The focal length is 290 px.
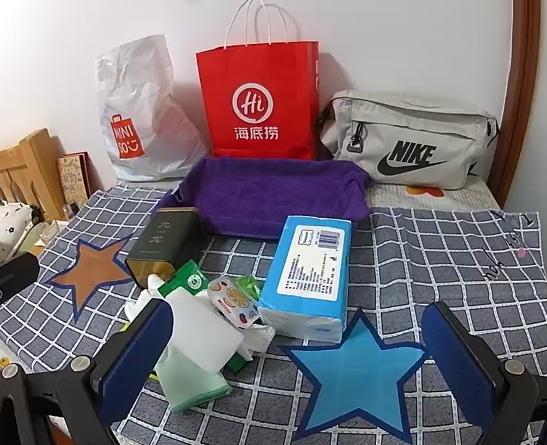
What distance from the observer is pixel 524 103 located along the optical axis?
45.0 centimetres

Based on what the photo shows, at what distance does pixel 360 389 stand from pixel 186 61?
0.75 m

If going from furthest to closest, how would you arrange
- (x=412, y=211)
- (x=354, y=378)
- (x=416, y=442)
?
(x=412, y=211), (x=354, y=378), (x=416, y=442)

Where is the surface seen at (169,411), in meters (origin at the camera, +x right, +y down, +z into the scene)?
(-0.114, 0.199, 0.250)

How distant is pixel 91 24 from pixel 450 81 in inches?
38.46

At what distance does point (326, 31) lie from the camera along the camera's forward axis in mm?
531

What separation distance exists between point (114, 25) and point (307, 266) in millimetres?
801

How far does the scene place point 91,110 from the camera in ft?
2.47

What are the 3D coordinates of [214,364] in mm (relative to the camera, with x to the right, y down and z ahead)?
(-57, 133, 249)

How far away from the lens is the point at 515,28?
1.250ft

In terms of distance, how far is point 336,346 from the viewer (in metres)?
0.30

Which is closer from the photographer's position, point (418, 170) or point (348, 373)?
point (348, 373)

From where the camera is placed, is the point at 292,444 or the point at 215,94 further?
the point at 215,94

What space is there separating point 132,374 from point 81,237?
53.8cm

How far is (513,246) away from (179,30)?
0.84 metres

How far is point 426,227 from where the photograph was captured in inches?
17.65

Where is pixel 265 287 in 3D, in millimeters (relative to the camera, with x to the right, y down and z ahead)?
(-9, 70, 314)

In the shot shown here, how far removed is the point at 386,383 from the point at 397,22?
0.66 metres

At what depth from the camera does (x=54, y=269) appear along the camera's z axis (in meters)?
0.42

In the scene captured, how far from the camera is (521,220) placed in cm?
41.7

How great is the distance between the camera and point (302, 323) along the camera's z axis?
0.960ft

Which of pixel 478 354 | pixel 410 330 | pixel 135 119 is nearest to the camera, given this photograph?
pixel 478 354

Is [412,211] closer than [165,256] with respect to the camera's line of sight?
No
